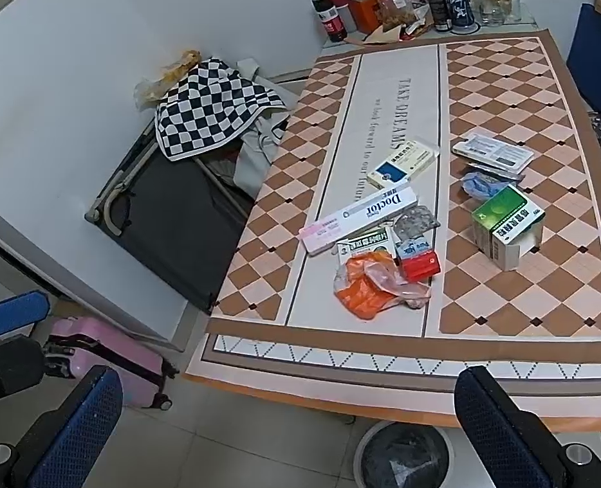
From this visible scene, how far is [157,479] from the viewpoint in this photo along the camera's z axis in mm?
1269

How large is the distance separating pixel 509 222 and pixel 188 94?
3.945ft

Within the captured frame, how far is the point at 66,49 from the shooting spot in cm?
101.7

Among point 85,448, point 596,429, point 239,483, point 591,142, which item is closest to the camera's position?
point 85,448

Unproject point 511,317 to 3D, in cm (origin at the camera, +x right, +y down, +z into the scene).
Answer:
(29.0, 10.0, 48.4)

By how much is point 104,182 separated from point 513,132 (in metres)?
1.213

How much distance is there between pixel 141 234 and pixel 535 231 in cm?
117.7

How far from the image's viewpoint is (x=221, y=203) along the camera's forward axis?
1.488 meters

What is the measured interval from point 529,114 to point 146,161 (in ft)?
3.660

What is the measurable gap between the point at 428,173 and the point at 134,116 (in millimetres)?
1087

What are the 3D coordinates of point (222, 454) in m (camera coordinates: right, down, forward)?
(-0.274, 0.753, 1.259)

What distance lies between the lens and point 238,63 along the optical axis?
4.644ft

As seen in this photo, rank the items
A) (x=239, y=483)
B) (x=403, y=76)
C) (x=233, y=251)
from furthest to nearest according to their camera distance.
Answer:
(x=233, y=251), (x=239, y=483), (x=403, y=76)

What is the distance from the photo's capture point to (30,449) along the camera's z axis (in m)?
0.061

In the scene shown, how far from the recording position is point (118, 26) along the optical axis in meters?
1.171

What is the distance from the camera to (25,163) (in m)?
0.957

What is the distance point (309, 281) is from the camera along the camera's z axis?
0.656 metres

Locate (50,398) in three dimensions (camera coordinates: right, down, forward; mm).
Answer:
(-1370, 846, 1741)

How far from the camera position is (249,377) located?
1.960 ft

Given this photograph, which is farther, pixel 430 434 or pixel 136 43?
pixel 136 43

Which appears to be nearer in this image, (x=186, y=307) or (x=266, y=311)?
(x=266, y=311)

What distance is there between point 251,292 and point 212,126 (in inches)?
33.29

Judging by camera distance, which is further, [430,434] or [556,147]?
[430,434]
